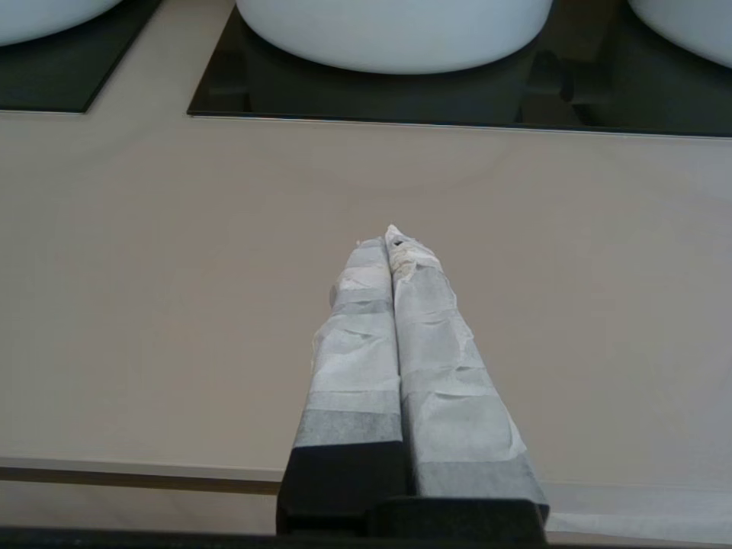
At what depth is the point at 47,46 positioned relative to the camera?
43.2 centimetres

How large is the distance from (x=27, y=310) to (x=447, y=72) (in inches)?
13.81

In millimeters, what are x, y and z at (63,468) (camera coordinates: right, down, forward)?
(-136, 87, 214)

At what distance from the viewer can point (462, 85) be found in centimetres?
40.2

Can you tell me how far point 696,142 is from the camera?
14.39 inches

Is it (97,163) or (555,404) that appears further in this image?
(97,163)

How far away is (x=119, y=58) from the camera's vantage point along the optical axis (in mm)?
426

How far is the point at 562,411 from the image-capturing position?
237mm

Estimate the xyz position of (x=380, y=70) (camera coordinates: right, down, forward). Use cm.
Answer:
(1.2, -16.8, 40.5)

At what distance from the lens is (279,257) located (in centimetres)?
29.1

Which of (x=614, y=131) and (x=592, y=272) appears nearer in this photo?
(x=592, y=272)

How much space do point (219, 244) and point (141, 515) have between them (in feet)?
0.498

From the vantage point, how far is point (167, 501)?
21.0 centimetres

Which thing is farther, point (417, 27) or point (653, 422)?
point (417, 27)

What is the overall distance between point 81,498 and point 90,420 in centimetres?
3.5

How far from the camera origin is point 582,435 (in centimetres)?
23.0

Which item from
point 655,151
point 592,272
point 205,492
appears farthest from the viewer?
point 655,151

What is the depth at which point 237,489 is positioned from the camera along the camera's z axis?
0.212 m

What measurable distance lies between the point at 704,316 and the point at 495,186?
0.467 ft

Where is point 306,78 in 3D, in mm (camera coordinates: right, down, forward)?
(-50, -163, 406)

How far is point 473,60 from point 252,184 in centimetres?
21.6

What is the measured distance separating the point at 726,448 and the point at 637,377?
45mm

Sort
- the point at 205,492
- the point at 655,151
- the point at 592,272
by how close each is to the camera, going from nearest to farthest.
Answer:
the point at 205,492 → the point at 592,272 → the point at 655,151
